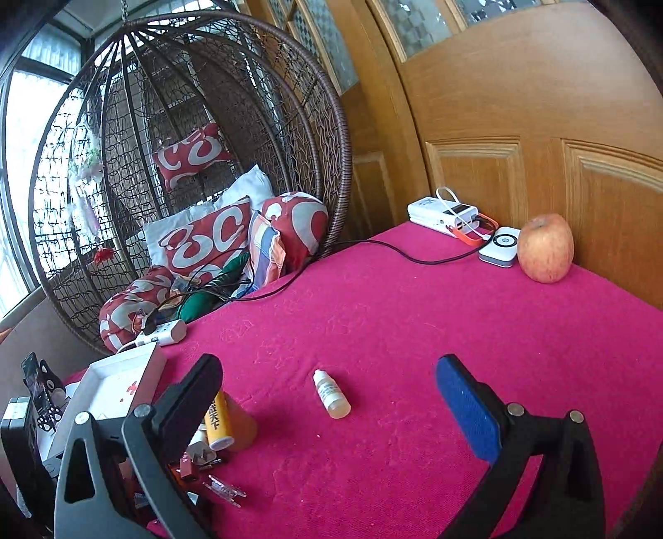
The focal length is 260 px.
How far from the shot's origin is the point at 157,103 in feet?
2.128

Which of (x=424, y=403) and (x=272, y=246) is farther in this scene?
(x=272, y=246)

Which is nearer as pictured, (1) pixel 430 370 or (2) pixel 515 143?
(1) pixel 430 370

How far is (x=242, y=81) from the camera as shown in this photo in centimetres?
68.0

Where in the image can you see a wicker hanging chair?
(335, 138)

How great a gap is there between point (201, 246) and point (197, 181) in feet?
1.174

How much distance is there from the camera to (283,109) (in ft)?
2.500

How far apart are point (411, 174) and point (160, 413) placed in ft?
1.953

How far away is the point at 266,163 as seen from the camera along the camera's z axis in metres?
0.902

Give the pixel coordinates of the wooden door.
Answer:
(539, 124)

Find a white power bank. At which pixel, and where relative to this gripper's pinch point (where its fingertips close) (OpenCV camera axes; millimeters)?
(444, 212), offset (208, -159, 291)

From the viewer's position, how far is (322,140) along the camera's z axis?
0.625 meters

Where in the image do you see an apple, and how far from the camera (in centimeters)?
(545, 248), 21.1 centimeters

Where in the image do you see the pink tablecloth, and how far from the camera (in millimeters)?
(414, 311), 300 millimeters

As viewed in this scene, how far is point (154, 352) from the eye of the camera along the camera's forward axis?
34.5 cm

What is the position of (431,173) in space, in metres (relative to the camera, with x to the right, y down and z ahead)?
(0.230, -0.237, 0.500)

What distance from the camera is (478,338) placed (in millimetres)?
227

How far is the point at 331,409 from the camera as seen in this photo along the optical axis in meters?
0.206

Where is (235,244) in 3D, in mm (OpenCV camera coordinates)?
(-320, -119, 834)

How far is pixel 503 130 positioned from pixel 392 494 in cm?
46.5

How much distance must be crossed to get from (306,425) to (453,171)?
497mm

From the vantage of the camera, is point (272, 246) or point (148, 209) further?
point (148, 209)
